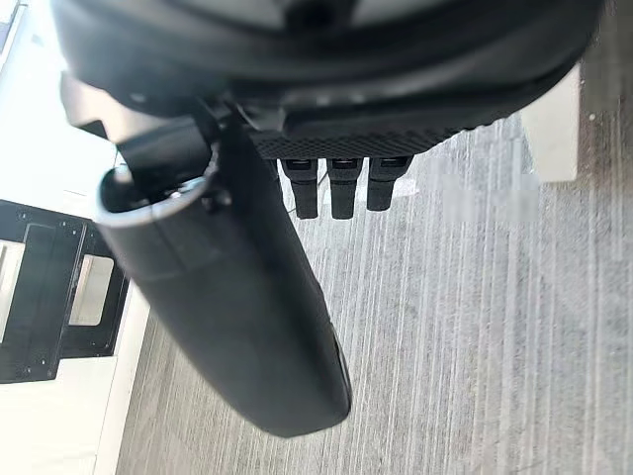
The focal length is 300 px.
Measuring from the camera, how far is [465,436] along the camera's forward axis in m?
0.555

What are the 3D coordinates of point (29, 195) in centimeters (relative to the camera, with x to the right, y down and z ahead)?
(-111.2, -17.4, 112.7)

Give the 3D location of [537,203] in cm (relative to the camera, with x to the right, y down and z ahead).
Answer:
(40.9, -7.1, 55.8)

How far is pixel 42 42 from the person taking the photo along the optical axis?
119.1 centimetres

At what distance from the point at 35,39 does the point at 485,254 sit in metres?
1.813

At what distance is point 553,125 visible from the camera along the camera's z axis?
15.35 inches

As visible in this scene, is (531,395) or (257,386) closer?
(257,386)

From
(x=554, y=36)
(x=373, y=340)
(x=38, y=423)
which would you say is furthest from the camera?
(x=38, y=423)

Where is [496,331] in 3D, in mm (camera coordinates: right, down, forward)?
(331, 170, 560)

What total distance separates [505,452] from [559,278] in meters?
0.317

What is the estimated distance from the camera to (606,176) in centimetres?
49.8

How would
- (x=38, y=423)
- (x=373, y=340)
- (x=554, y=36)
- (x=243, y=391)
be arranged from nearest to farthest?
1. (x=554, y=36)
2. (x=243, y=391)
3. (x=373, y=340)
4. (x=38, y=423)

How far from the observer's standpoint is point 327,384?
0.259 feet

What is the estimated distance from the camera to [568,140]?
0.416m

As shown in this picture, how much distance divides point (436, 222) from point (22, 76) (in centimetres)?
163.2

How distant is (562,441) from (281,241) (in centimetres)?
65.2

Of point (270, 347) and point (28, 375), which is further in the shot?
point (28, 375)

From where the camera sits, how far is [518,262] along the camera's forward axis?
56.0cm

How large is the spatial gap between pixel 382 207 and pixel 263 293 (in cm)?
11.7

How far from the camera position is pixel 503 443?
0.516 meters

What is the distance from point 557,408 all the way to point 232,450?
0.873m

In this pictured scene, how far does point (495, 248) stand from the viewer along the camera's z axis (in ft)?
1.934

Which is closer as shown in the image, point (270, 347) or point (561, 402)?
point (270, 347)
